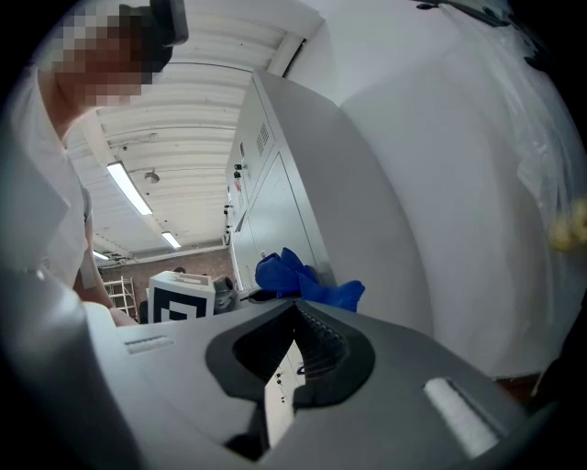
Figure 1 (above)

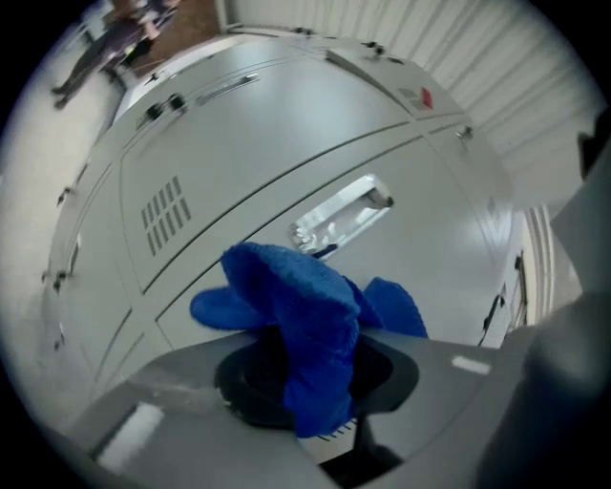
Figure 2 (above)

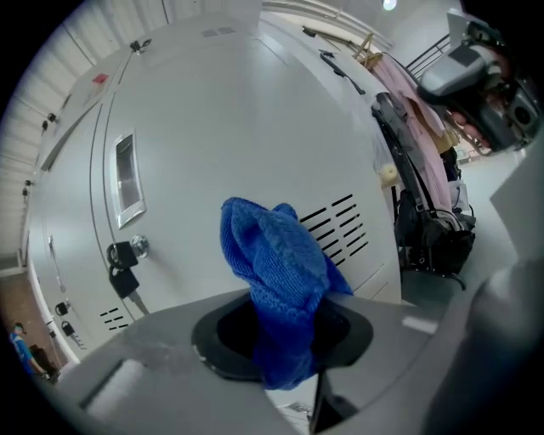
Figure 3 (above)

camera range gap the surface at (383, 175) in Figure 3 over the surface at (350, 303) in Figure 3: 14.7 inches.
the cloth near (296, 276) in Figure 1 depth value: 5.9 inches.
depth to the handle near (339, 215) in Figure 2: 5.0 inches.
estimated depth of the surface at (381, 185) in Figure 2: 5.3 inches.
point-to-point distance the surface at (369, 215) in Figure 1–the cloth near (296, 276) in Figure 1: 7.6 inches.
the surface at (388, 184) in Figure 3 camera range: 18.0 inches.
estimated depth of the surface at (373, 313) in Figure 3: 1.9 inches.
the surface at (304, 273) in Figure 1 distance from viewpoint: 6.3 inches.
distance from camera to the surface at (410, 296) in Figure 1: 9.9 inches.
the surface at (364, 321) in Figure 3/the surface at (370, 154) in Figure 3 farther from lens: The surface at (370, 154) in Figure 3.
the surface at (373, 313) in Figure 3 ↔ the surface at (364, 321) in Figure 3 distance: 0.3 inches.
